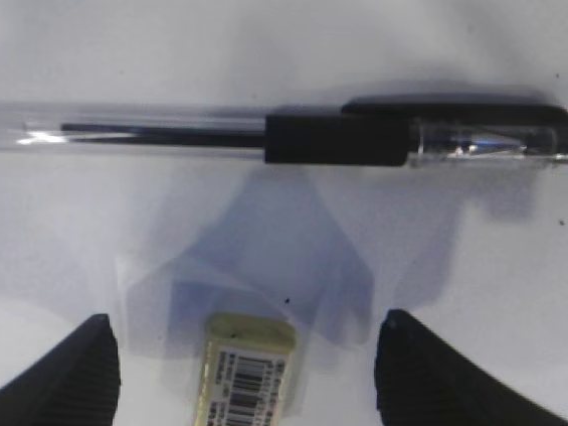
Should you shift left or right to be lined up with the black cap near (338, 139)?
Right
